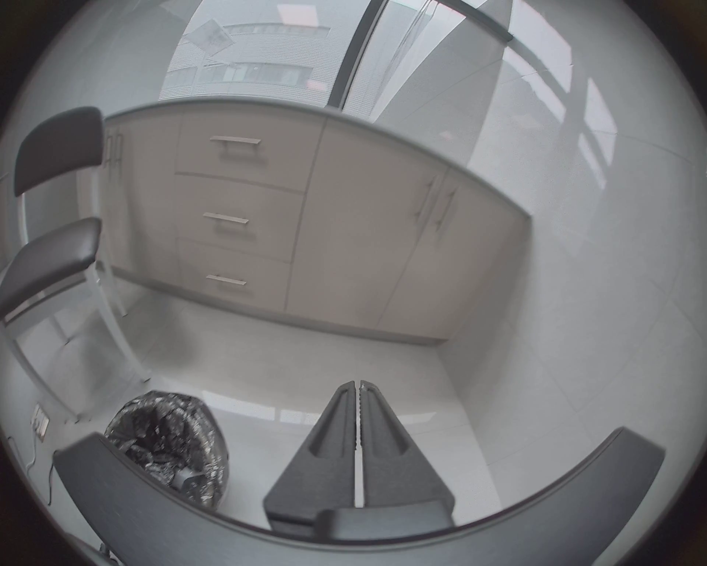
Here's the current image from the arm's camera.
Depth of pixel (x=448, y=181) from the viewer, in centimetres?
49.9 cm.

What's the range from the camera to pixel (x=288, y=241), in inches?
22.4 in.

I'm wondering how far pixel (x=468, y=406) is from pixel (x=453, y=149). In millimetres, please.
1329 mm.

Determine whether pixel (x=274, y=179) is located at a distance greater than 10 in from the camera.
Yes.

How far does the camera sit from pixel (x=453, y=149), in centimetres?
88.9 cm.

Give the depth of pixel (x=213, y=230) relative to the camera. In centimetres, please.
52.5 cm.

